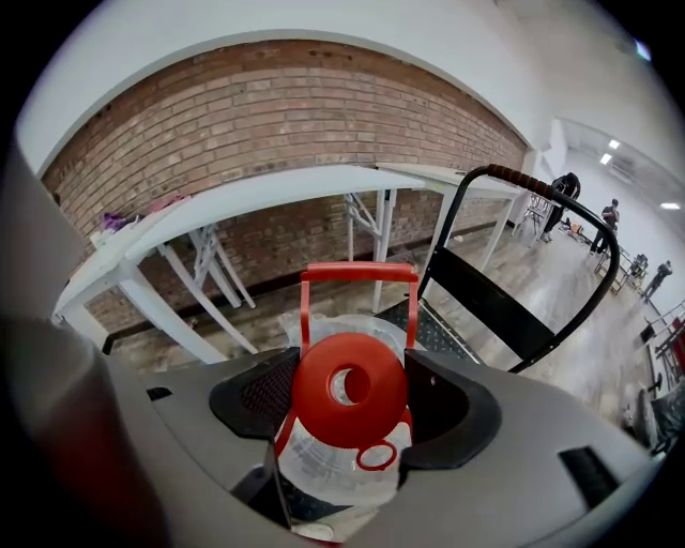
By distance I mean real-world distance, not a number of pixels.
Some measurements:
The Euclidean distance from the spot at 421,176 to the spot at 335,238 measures 648mm.
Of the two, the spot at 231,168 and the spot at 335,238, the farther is the spot at 335,238.
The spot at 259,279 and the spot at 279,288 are 162mm apart.
